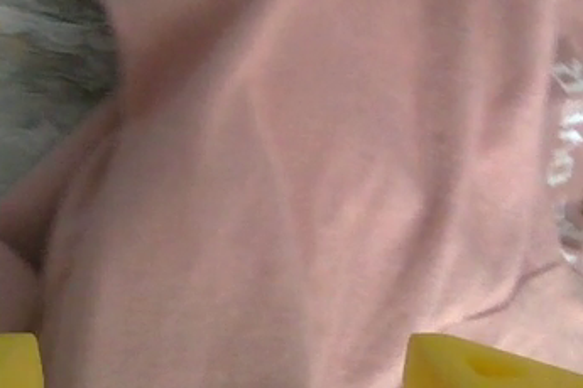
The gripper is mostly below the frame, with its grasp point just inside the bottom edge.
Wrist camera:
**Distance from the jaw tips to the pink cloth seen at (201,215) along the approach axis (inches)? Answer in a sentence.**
Along where the gripper points, the separation between its tips and the pink cloth seen at (201,215) is 1.3 inches.

